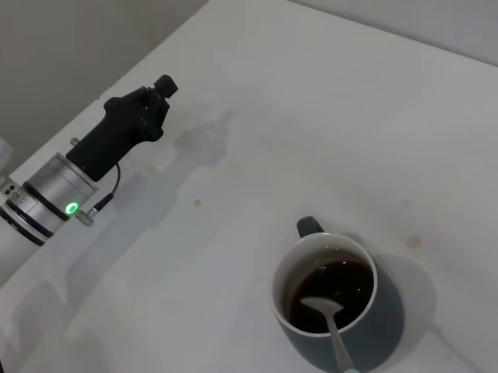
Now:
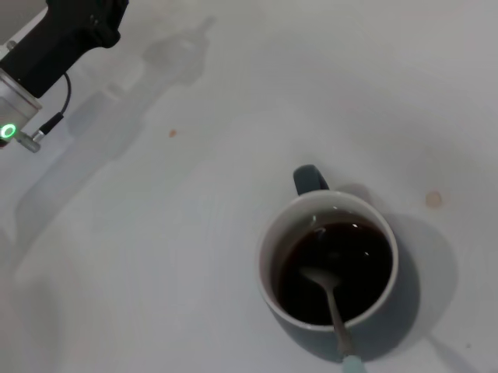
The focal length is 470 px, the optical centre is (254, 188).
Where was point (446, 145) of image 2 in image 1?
[419, 198]
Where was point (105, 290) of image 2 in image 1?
[148, 335]
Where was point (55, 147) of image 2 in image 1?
[104, 221]
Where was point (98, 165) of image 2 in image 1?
[140, 234]
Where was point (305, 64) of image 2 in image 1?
[305, 141]
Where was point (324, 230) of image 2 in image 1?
[324, 268]
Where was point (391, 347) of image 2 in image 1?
[384, 362]
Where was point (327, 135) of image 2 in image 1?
[325, 196]
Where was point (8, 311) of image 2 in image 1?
[67, 360]
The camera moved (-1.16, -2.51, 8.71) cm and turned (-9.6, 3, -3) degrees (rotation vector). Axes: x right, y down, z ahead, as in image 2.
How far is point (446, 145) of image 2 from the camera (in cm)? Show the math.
Match in image 1: (419, 198)
Lens distortion: small
Without the rotation = (419, 198) rotated by (9.6, -3, 3) degrees = (394, 127)
Shift in x = 394 - 446 = -52 px
Pixels from centre = 394 - 254 = 140 px
Depth = (focal length * move right - pixels from centre * move ahead) / shift = (470 * (-1.16) - 140 * 8.71) / (-52) = (-545.2 - 1219.4) / (-52) = -1764.6 / (-52) = 33.9 cm
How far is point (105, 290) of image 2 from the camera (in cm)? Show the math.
Match in image 1: (148, 335)
Lens distortion: small
Without the rotation = (148, 335) rotated by (9.6, -3, 3) degrees = (121, 247)
Shift in y = 247 - 290 = -43 px
Pixels from centre = 247 - 188 = 59 px
Depth = (focal length * move down - pixels from centre * move ahead) / shift = (470 * (-2.51) - 59 * 8.71) / (-43) = (-1179.7 - 513.89) / (-43) = -1693.59 / (-43) = 39.4 cm
